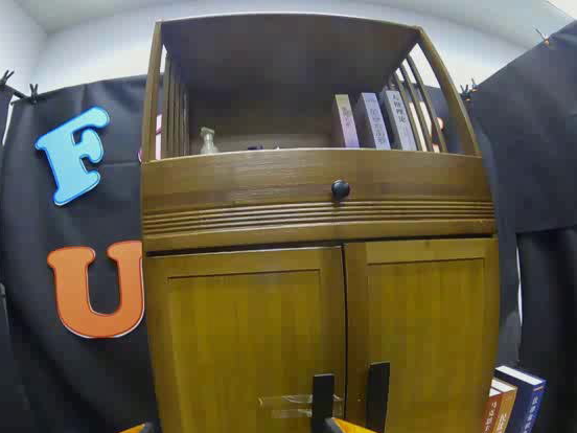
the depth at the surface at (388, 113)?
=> The photo places the surface at (388, 113) at a depth of 29.0 in.
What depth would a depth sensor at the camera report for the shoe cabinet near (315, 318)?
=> Seen from the camera, the shoe cabinet near (315, 318) lies at a depth of 16.5 in.
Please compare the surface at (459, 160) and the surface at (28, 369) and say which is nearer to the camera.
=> Looking at the surface at (459, 160) and the surface at (28, 369), what sits nearer the lens is the surface at (459, 160).
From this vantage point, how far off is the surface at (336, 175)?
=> Relative to the camera, the surface at (336, 175) sits at a depth of 18.4 in.
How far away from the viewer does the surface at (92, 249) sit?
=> From where the picture was taken, the surface at (92, 249) is about 31.3 in away.
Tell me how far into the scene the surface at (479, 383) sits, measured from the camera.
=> Looking through the camera, the surface at (479, 383) is about 16.3 in away.
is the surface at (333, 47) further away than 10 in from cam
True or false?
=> True.
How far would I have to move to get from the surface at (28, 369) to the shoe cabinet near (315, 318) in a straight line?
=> A straight line from the surface at (28, 369) to the shoe cabinet near (315, 318) would be 33.9 in long.
